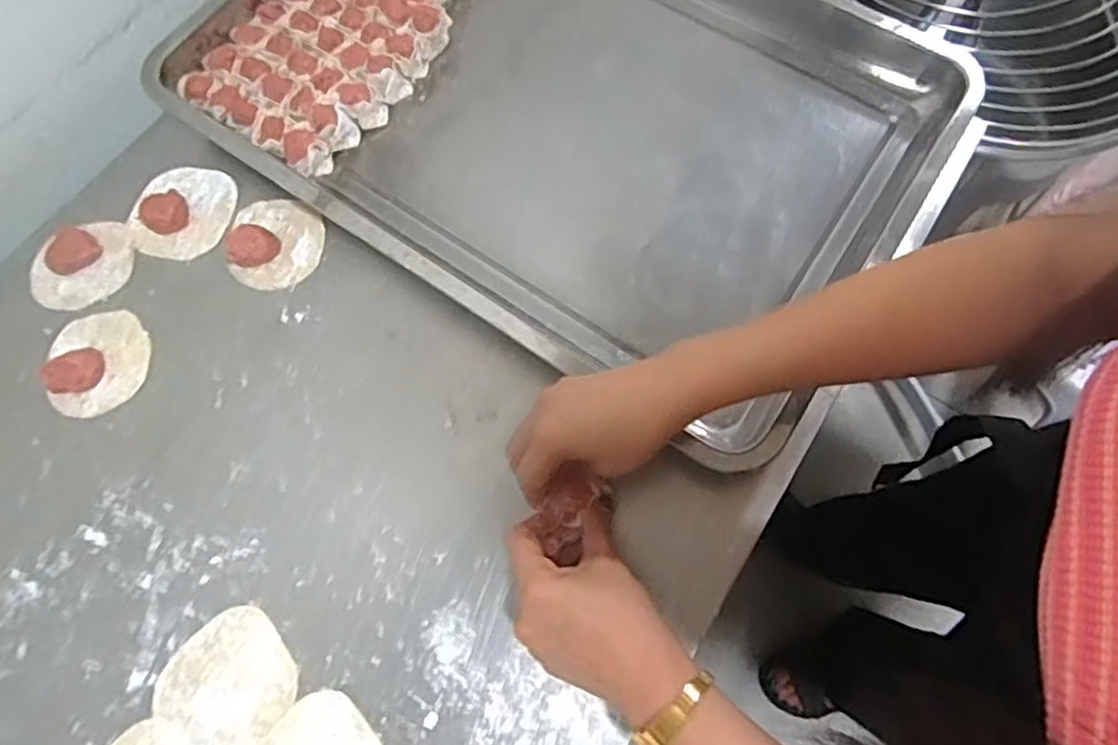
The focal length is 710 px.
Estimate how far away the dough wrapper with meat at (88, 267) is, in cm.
55.8
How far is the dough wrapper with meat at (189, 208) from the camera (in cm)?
57.8
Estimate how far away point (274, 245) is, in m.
0.56
